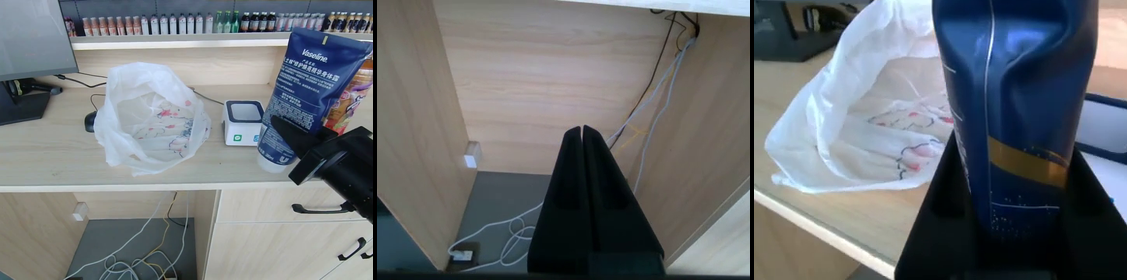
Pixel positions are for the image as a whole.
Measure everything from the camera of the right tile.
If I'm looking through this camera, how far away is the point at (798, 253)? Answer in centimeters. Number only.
109.7
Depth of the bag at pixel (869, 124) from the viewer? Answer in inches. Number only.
16.6
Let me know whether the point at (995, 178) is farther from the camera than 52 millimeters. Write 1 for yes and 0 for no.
1
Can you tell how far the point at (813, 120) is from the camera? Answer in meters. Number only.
0.366
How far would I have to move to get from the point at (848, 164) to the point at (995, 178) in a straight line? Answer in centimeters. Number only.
28.7
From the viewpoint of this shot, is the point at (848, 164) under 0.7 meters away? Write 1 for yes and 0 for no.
1
